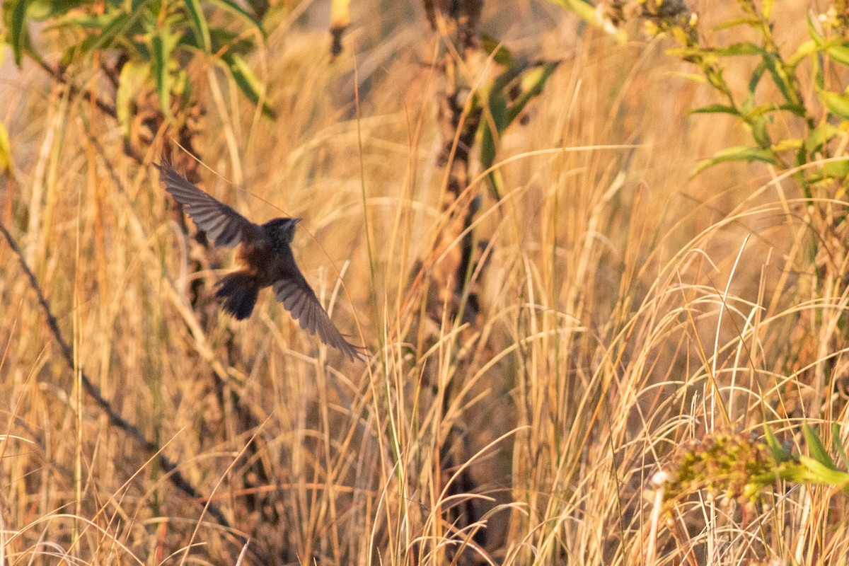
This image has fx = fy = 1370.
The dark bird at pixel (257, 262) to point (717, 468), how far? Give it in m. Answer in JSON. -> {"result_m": 0.335}
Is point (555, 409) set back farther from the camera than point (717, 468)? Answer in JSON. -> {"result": true}
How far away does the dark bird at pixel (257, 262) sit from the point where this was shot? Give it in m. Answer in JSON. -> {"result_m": 0.896}
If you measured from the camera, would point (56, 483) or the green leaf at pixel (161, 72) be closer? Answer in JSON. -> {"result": "green leaf at pixel (161, 72)"}
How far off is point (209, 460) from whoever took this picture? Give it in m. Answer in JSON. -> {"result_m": 1.169}
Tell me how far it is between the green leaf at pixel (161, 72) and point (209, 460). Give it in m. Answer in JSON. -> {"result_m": 0.364}
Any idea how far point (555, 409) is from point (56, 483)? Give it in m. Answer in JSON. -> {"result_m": 0.427}
